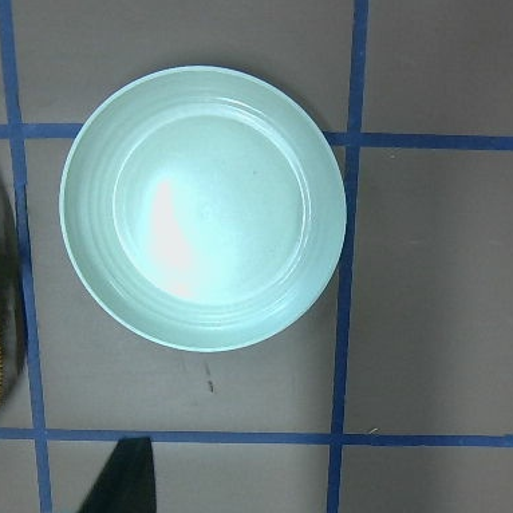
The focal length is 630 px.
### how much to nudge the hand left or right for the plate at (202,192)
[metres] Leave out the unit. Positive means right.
-0.085

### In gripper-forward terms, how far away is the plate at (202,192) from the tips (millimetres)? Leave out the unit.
303

